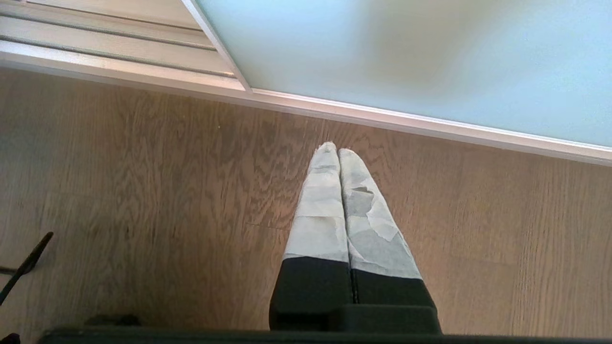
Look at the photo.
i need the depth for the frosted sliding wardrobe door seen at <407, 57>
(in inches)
12.7

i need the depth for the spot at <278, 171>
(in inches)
24.0

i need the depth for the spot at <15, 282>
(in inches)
23.4

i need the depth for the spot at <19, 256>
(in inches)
23.5

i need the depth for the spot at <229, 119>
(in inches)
24.0

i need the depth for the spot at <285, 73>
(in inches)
16.6

